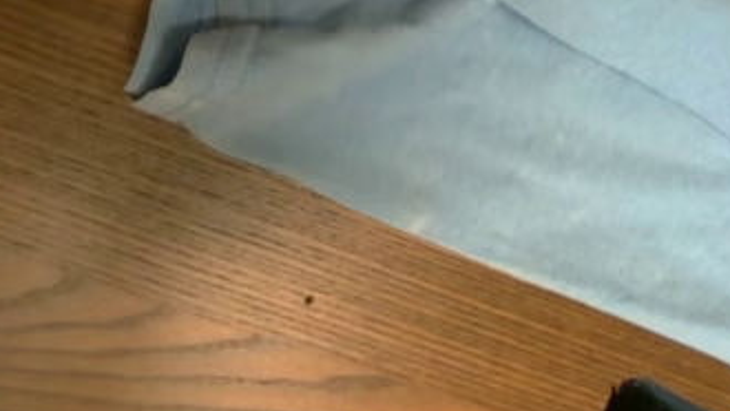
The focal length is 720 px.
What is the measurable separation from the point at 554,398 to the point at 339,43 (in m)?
0.148

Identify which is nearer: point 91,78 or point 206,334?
point 91,78

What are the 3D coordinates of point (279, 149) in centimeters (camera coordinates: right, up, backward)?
(-2.5, 1.7, -20.8)

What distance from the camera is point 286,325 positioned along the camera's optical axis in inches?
9.39

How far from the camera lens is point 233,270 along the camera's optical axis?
0.746 feet

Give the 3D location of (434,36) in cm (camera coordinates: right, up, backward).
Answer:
(1.9, 4.7, -19.9)

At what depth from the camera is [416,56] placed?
20.1cm

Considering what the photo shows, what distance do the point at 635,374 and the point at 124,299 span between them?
0.569 ft

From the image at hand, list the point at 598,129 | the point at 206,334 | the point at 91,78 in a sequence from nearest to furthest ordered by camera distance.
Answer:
1. the point at 91,78
2. the point at 598,129
3. the point at 206,334

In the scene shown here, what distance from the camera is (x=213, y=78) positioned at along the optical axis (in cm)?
19.6

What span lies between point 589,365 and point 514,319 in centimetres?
3.3

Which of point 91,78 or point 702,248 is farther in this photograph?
point 702,248

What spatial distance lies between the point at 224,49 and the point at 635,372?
0.176 meters

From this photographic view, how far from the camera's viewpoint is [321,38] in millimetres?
194

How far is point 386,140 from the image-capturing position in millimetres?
211

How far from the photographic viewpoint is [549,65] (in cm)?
20.7

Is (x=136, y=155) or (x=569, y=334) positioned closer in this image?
(x=136, y=155)

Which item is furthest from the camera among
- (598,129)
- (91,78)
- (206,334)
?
(206,334)

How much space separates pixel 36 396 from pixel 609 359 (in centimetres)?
19.6

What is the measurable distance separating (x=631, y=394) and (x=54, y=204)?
0.172 meters

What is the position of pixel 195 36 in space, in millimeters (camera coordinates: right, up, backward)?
(-46, 46, -190)

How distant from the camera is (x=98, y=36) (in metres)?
0.188

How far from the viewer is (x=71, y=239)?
0.710ft
